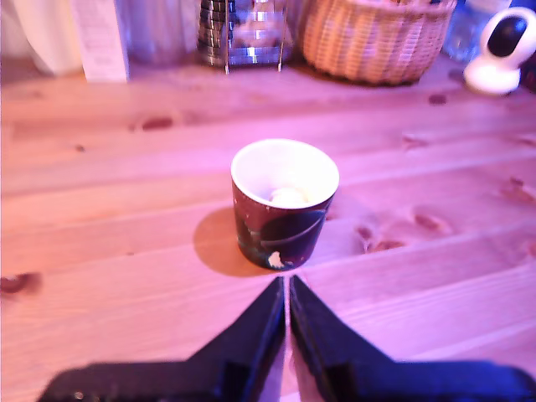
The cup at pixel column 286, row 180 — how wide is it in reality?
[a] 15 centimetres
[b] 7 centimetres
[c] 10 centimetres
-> b
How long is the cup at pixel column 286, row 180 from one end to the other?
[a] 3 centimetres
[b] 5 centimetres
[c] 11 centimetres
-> c
